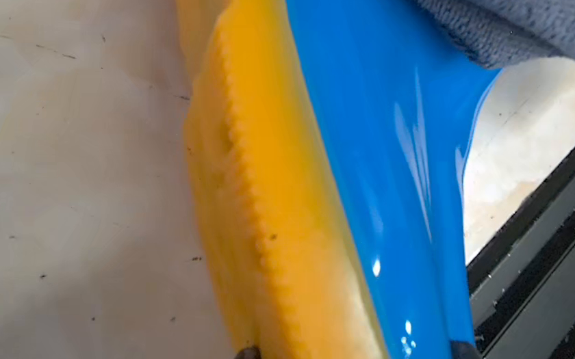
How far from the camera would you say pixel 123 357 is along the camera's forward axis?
5.53 inches

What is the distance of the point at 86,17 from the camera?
13.9cm

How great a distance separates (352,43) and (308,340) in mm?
44

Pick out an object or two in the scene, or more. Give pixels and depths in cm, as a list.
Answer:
- orange sole [254,150]: 7.1 cm

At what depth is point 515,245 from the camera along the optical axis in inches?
6.64

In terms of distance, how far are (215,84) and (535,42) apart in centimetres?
6.3

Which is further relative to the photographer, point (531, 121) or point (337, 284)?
point (531, 121)

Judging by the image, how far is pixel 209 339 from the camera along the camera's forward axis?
0.145 meters

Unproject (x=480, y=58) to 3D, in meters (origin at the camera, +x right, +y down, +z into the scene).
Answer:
(0.042, -0.025, 0.093)

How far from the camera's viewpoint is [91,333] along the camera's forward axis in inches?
5.46

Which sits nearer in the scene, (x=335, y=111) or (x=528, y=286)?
(x=335, y=111)

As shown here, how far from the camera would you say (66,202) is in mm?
138

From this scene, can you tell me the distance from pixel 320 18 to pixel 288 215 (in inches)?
1.19

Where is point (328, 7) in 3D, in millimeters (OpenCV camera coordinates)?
(7, -27, 74)

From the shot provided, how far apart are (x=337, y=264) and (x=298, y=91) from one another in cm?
2.5

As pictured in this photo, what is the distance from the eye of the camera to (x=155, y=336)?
14.2 cm

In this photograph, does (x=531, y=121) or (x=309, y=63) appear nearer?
(x=309, y=63)

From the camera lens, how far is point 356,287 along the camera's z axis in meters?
0.071
